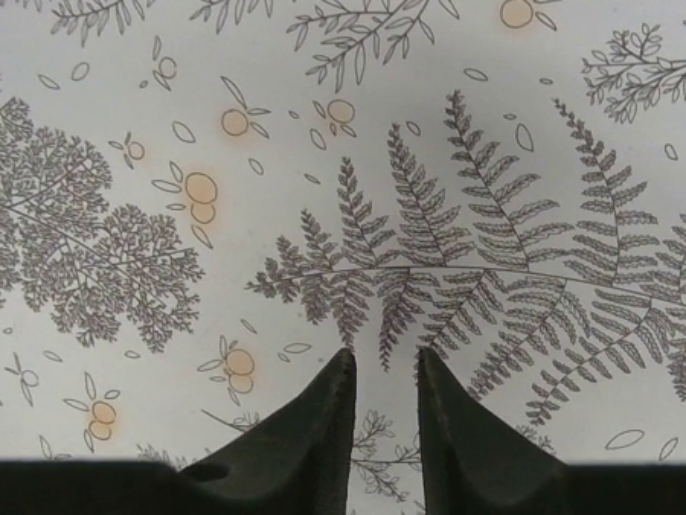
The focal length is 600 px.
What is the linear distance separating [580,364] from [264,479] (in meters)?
0.135

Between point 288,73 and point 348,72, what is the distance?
0.018 m

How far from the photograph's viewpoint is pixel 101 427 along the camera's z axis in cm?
22.9

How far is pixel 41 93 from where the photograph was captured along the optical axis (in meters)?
0.203

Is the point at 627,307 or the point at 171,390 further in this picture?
the point at 171,390

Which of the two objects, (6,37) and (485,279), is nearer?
(485,279)

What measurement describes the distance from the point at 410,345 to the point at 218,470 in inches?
4.73

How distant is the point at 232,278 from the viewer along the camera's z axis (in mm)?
201

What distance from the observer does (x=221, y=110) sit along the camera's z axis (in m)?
0.189

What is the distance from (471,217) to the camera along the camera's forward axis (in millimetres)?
177

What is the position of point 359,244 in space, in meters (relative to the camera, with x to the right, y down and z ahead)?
(0.005, -0.004, 0.188)

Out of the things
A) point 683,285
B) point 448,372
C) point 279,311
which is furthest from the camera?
point 279,311

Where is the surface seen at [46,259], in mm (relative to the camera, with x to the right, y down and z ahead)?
(-104, 1, 218)

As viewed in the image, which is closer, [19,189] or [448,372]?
[448,372]

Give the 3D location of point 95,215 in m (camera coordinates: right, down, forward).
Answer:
(-0.083, -0.014, 0.209)

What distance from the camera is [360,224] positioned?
18.6 cm

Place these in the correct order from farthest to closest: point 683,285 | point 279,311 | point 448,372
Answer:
point 279,311, point 683,285, point 448,372

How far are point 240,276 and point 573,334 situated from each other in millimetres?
108

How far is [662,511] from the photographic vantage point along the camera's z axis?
3.0 centimetres

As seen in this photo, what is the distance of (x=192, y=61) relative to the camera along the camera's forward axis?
0.617 ft

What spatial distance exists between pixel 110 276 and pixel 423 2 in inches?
5.35

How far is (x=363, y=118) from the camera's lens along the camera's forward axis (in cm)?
17.8
